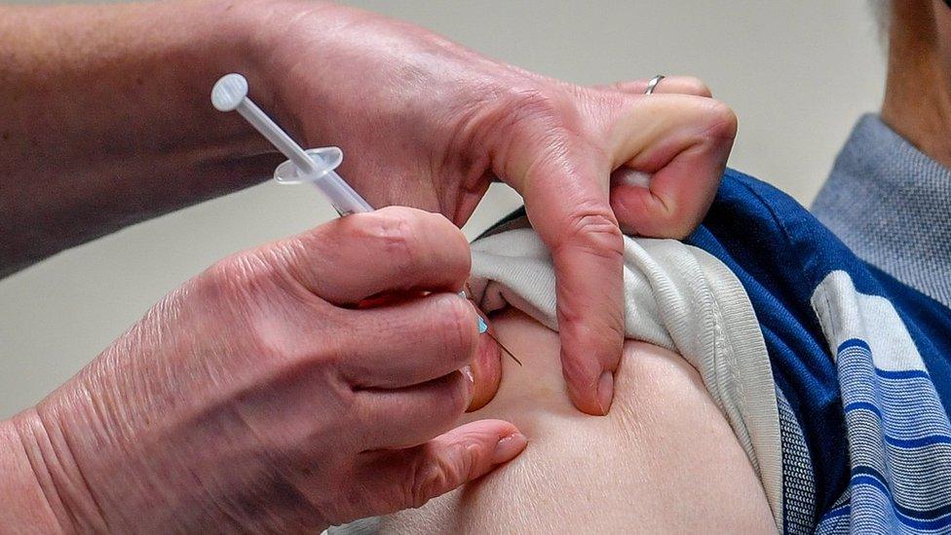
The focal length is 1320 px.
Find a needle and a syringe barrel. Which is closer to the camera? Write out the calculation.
Needle: at (486, 327), depth ≈ 40.7 cm
Syringe barrel: at (341, 195), depth ≈ 35.5 cm
Depths: 35.5 < 40.7
Closer to the camera: syringe barrel
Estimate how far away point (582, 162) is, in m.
0.427
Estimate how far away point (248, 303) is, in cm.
34.4
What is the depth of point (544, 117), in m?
0.435
